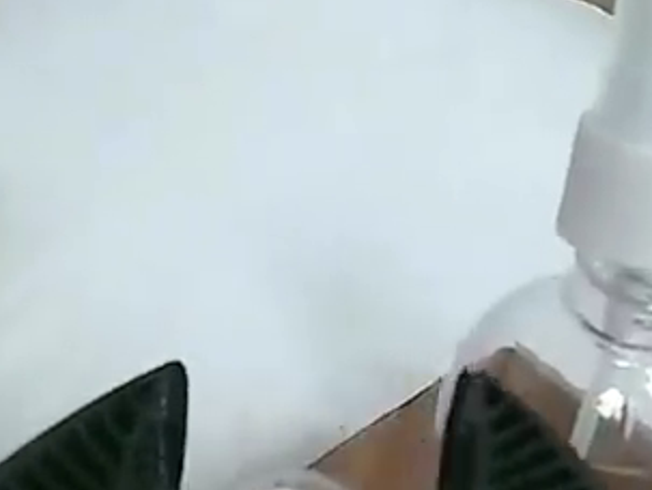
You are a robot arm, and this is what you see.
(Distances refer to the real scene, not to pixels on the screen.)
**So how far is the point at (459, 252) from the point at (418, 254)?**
1.4 centimetres.

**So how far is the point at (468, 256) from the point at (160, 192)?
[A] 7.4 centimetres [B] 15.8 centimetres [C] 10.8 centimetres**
C

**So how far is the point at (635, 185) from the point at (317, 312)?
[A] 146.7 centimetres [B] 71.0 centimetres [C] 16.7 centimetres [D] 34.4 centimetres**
C

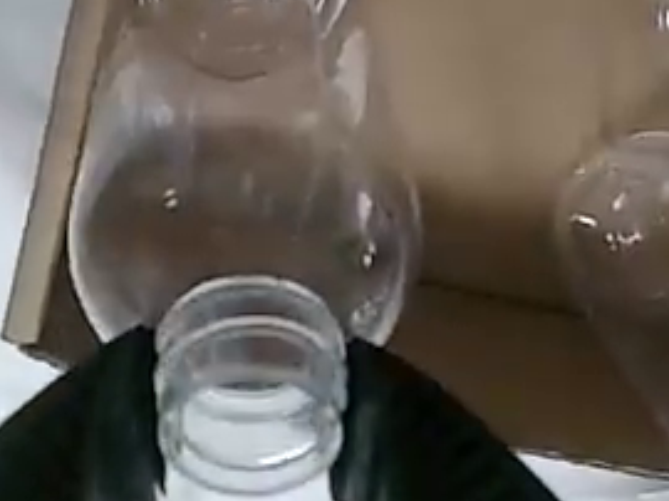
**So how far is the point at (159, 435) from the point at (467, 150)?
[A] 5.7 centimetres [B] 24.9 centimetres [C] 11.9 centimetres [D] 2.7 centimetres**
C

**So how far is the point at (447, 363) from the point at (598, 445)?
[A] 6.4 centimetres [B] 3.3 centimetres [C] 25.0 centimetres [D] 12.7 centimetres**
B

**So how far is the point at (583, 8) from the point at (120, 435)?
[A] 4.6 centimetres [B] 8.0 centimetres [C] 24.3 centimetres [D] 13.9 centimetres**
D

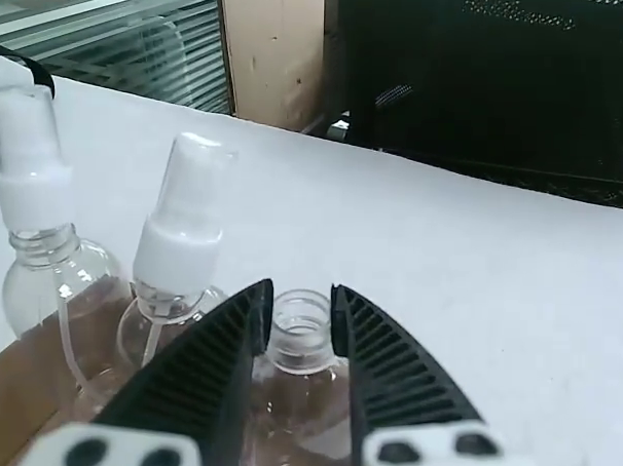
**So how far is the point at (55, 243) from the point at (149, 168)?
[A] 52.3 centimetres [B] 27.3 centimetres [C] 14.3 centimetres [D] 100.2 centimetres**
B

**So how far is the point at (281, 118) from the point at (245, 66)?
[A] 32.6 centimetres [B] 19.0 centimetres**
B

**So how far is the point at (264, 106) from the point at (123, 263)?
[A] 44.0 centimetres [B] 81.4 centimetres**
B

